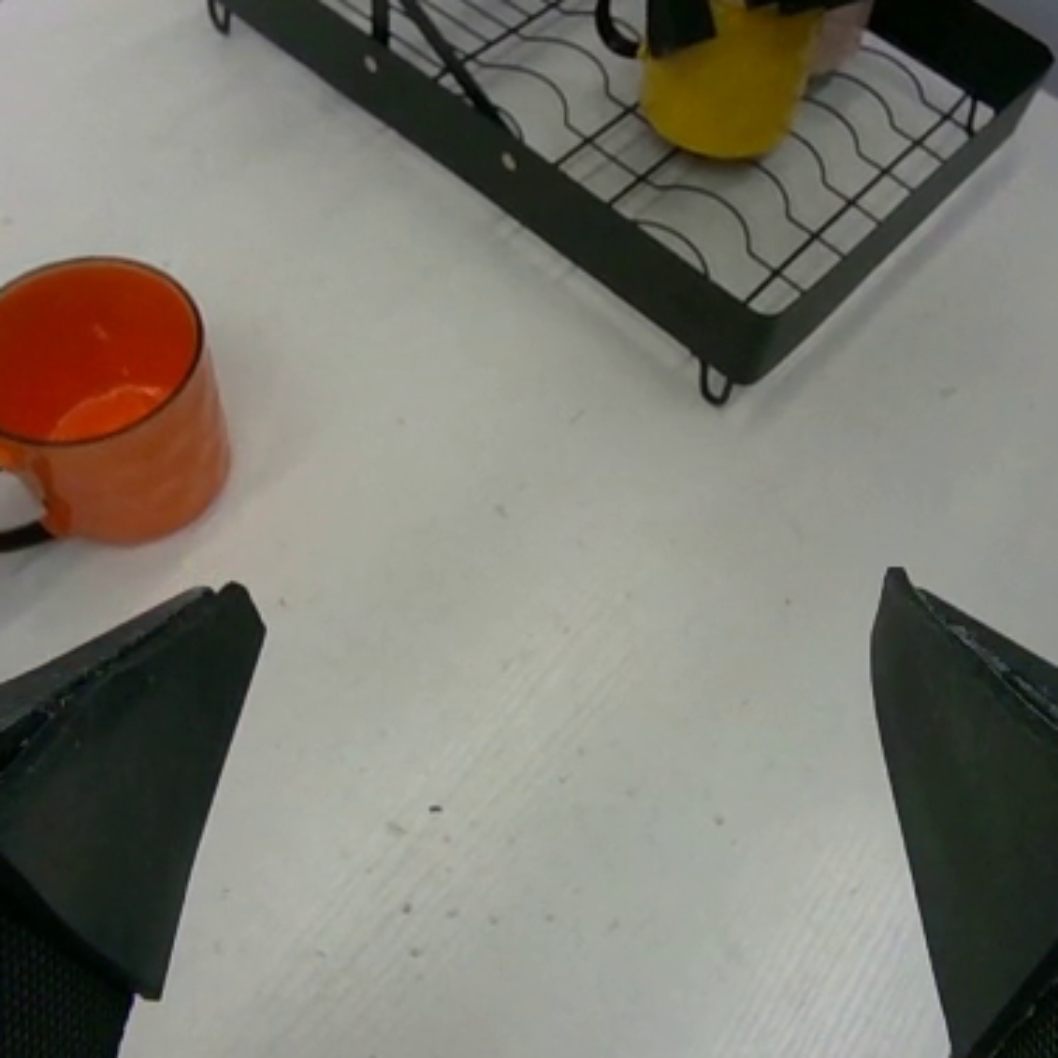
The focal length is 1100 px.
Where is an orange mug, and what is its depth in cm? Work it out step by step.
Pixel: (79, 363)
Endpoints: (64, 263), (82, 538)
Size in pixels = √((82 − 64)² + (538 − 263)²) = 276 px
Actual size ≈ 10.7 cm
Depth = focal length × actual size / size in pixels = 1100 × 10.7 / 276 = 42.6 cm
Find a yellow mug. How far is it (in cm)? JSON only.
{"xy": [722, 96], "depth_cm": 55.1}
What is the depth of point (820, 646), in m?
0.472
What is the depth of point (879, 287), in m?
0.585
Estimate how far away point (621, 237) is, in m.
0.496
